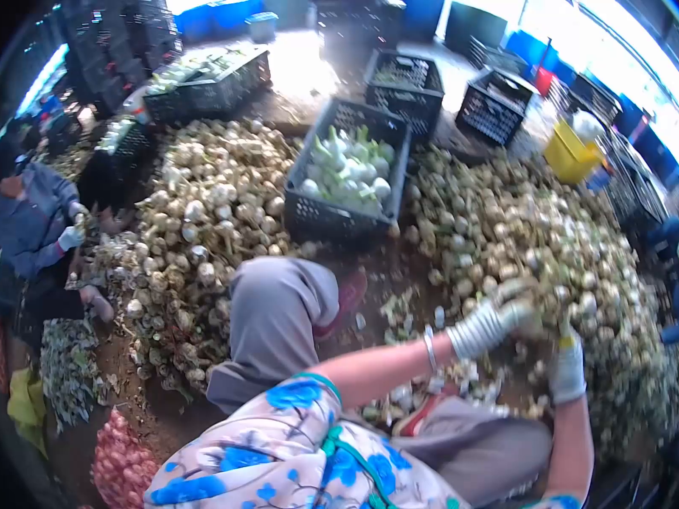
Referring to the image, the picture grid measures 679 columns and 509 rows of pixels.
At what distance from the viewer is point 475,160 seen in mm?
944

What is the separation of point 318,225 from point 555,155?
4.493 ft

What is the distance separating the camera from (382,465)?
20.5 centimetres

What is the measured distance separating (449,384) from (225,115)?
1.44 meters

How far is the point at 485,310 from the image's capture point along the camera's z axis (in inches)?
11.95

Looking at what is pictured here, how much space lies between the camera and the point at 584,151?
2.299ft

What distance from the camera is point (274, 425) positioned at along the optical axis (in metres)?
0.20

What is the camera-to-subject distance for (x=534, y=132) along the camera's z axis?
3.807 ft

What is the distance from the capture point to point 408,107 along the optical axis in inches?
41.13

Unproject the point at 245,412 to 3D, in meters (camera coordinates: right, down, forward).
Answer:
(-0.100, 0.162, 0.222)

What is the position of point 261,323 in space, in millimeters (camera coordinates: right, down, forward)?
(-102, 89, 320)

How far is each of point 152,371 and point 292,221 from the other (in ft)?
2.42

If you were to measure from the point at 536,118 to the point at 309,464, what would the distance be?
2204 mm

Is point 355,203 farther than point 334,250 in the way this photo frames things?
No

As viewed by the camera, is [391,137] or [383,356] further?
[391,137]

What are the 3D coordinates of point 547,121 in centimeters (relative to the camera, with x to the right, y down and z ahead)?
(156.6, -104.2, 132.0)

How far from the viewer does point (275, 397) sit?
0.24 m

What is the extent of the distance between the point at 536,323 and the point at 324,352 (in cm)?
59.6

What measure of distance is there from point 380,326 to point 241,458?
2.157ft

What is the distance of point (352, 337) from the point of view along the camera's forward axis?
0.75m
